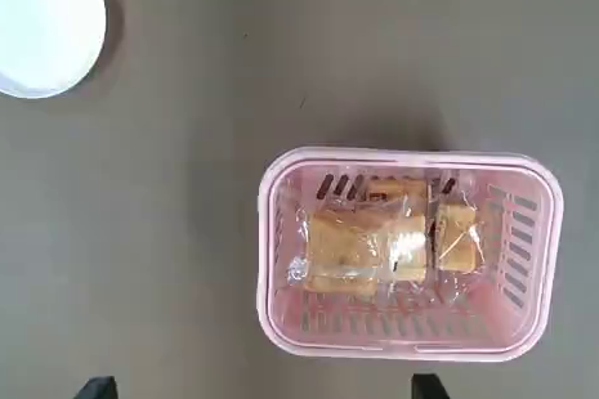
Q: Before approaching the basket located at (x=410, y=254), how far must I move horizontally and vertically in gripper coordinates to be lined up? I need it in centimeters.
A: right: 12.1, then down: 3.6
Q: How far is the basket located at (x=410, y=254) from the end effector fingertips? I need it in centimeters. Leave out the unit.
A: 36.4
